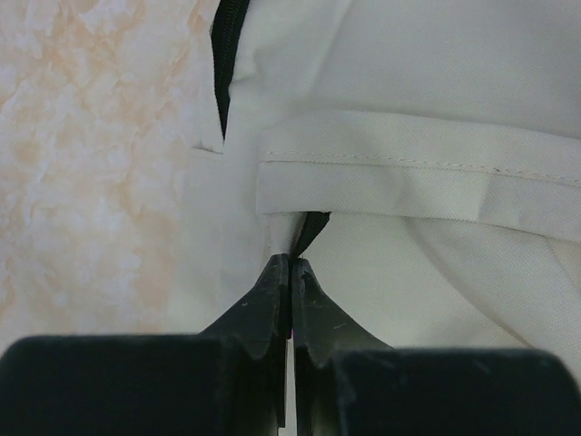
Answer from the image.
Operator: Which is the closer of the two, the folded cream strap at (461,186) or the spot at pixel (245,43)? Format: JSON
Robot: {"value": "folded cream strap at (461,186)"}
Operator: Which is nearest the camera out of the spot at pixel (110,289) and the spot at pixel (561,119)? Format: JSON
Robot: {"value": "spot at pixel (561,119)"}
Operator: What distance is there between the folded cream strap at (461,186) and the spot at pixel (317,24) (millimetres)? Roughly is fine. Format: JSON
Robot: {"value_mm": 98}
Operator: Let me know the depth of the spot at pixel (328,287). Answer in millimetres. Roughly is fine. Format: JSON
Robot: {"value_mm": 170}
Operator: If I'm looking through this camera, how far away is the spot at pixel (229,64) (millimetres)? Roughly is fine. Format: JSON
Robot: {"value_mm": 190}
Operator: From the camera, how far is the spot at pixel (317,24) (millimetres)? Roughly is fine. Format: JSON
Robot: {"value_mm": 178}
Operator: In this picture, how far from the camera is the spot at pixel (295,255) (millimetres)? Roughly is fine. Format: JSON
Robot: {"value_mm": 170}
